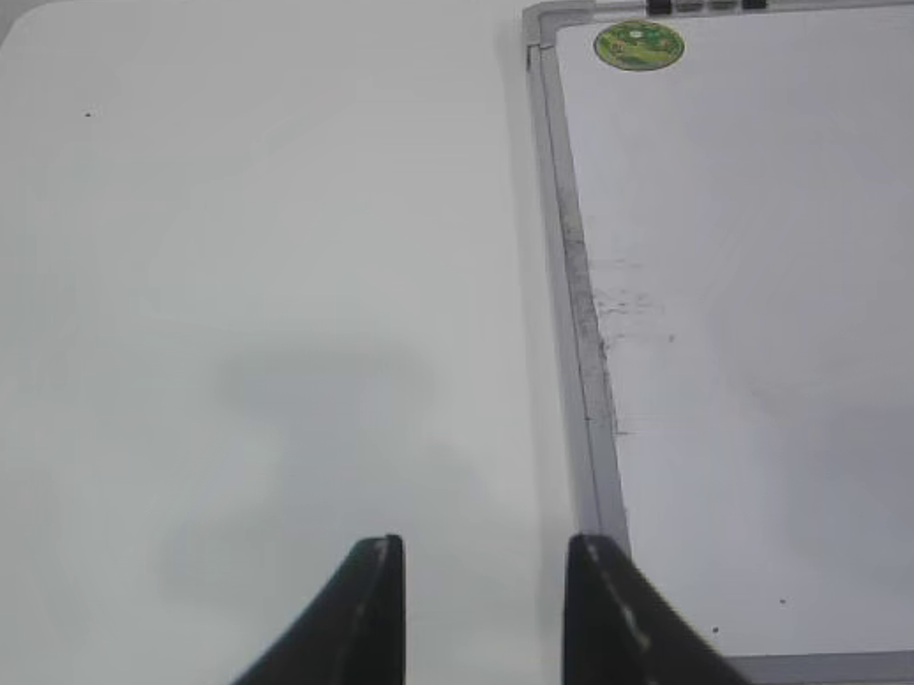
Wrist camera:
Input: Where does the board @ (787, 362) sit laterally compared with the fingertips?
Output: Right: 13.7 cm
